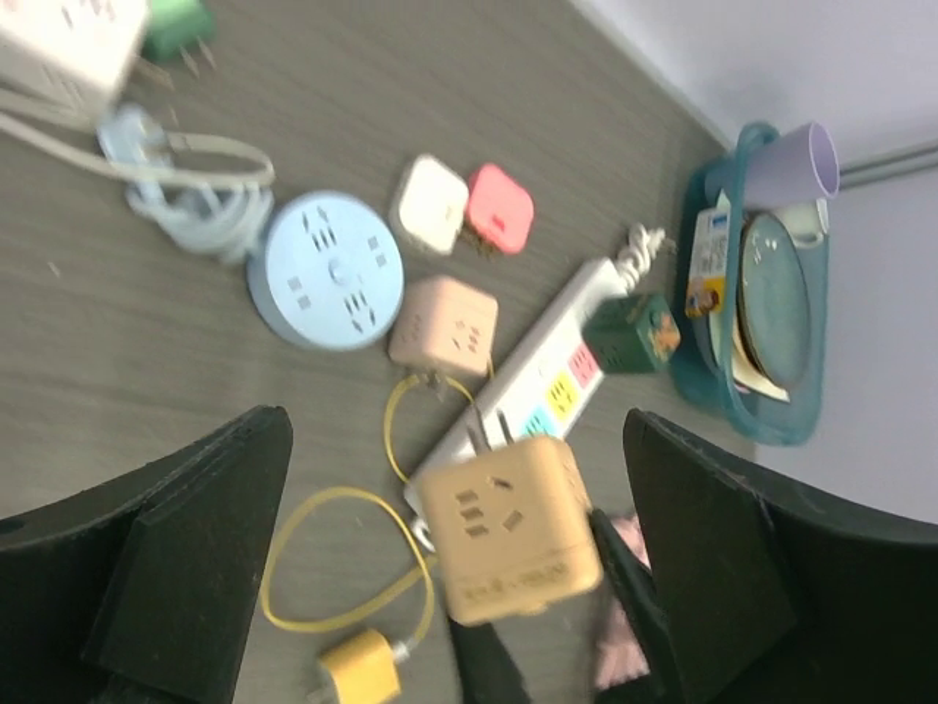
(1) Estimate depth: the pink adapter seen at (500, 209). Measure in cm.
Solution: Approx. 48.4 centimeters.
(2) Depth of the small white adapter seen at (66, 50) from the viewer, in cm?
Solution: Approx. 26.2 centimeters.
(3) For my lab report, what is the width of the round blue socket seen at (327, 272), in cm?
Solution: Approx. 10.0 centimeters.
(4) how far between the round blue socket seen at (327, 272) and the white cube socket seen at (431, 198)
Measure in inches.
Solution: Approx. 4.6 inches.
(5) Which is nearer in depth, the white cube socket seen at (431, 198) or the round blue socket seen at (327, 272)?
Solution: The round blue socket.
